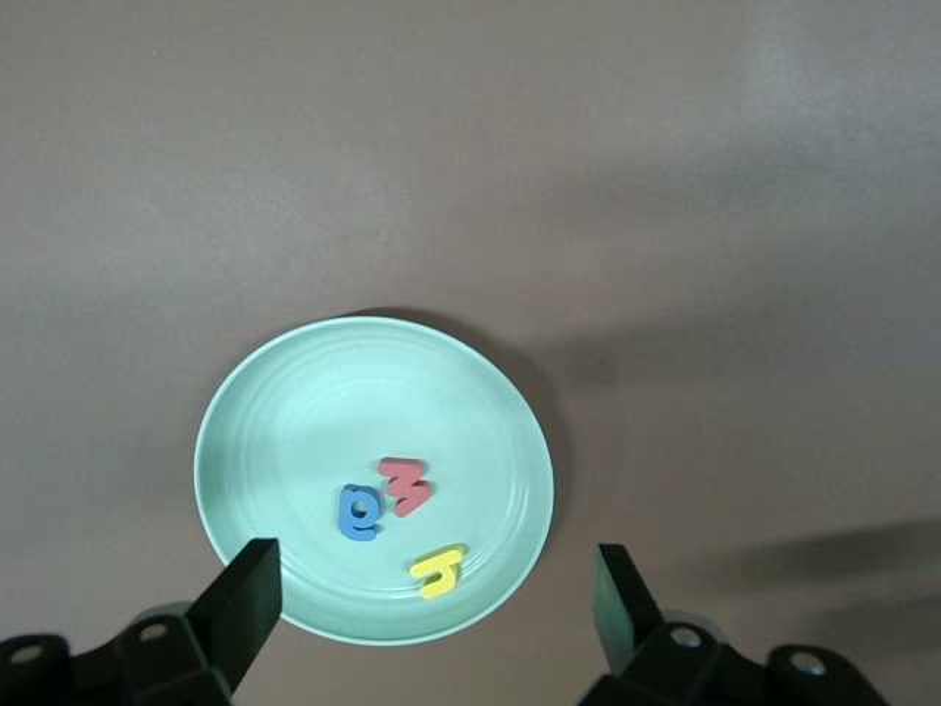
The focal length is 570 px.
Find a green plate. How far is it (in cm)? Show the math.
Position in the image: (347, 393)
Opposite edges: (247, 359), (505, 599)
Size in pixels = √((505 - 247)² + (599 - 359)²) = 352 px
Actual size ≈ 19.7 cm
Depth = focal length × actual size / size in pixels = 570 × 19.7 / 352 = 31.9 cm
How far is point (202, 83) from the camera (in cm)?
28.7
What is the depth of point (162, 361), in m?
0.325
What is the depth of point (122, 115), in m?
0.292
